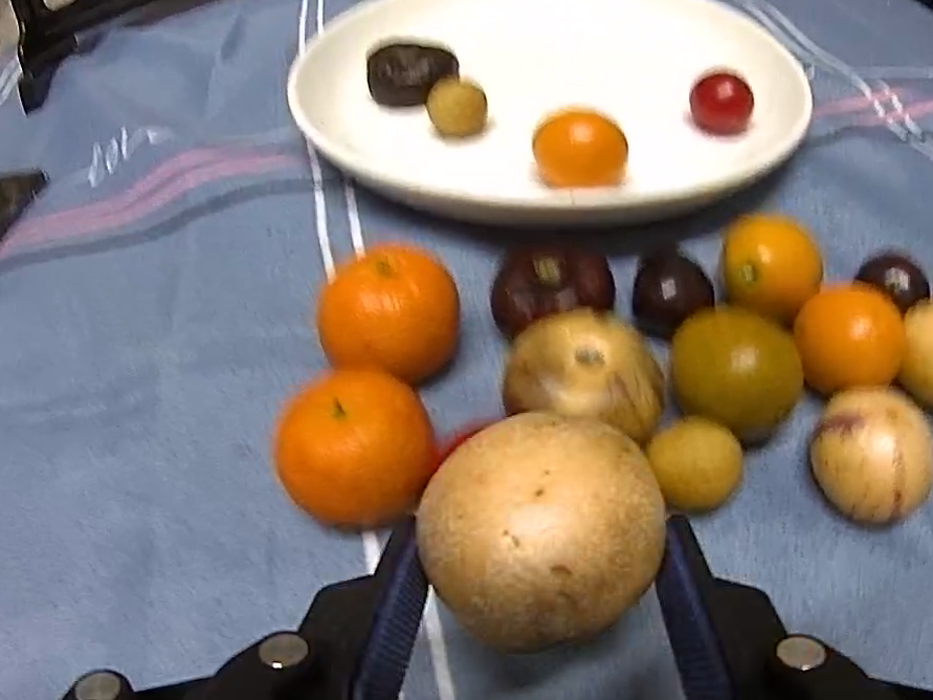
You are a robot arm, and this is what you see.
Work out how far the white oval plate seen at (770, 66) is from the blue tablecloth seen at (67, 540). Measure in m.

About 0.375 m.

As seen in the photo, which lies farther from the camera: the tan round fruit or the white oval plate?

The white oval plate.

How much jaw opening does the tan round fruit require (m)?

About 0.043 m.

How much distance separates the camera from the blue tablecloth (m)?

About 0.163 m.

